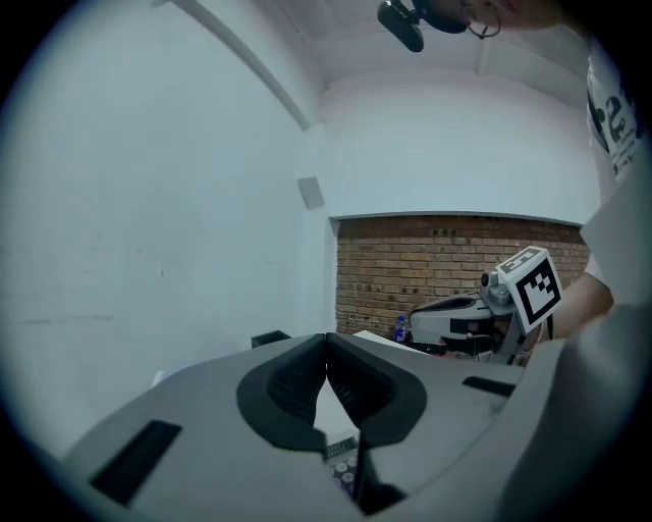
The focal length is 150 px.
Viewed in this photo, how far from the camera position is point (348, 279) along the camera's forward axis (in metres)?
1.319

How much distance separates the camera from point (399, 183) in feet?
3.396

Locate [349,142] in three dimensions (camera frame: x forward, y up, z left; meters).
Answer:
(1.189, 1.069, -0.204)

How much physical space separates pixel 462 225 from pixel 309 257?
125.1cm

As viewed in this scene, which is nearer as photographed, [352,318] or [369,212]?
[369,212]

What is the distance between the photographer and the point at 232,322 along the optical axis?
2.080 feet

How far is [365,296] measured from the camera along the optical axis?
125.7 cm

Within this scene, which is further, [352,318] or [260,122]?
[352,318]

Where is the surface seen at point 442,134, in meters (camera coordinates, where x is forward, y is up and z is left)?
(0.882, 1.050, -0.957)

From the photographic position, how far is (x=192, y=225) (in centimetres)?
47.1

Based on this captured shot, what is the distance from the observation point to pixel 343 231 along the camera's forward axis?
136.0 centimetres

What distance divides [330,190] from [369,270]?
755 millimetres

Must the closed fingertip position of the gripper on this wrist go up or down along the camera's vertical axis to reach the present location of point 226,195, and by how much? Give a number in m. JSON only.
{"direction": "up", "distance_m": 0.349}

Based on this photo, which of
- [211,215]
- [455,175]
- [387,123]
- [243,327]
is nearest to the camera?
[211,215]

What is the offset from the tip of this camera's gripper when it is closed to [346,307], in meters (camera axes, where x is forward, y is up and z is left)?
(1.204, -0.361, -0.163)

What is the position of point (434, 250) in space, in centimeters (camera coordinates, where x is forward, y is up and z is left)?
(105.9, 7.7, -83.3)

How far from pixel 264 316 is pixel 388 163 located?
4.619 feet

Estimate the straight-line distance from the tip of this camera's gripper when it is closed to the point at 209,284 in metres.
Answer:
0.661

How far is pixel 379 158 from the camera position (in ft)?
3.583

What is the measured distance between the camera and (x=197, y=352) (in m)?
0.457

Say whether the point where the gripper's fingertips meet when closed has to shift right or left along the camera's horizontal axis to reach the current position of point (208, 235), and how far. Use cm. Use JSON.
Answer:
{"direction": "left", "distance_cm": 49.5}

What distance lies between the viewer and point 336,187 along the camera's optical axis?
1222 mm

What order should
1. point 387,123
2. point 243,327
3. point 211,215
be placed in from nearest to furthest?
point 211,215, point 243,327, point 387,123

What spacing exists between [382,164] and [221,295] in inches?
54.46

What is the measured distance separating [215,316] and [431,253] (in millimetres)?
1419

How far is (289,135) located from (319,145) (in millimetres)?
246
